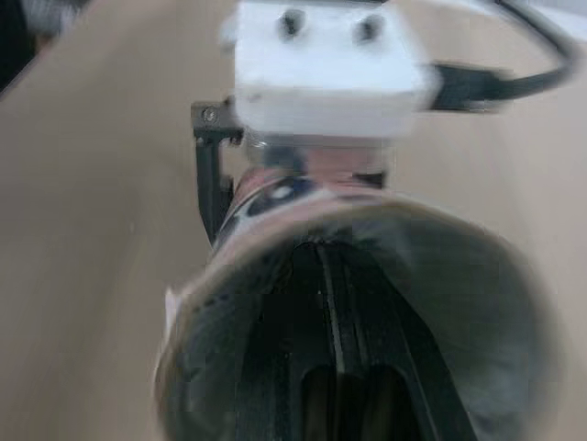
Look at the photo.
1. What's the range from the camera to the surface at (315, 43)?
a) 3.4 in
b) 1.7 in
a
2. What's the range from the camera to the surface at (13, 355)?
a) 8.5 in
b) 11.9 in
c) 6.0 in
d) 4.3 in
c
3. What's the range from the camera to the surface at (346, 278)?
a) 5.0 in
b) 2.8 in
b
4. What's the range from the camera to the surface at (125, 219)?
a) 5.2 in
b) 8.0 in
b
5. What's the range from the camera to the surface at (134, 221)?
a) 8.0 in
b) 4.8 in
a
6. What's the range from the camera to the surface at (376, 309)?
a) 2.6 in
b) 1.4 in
a
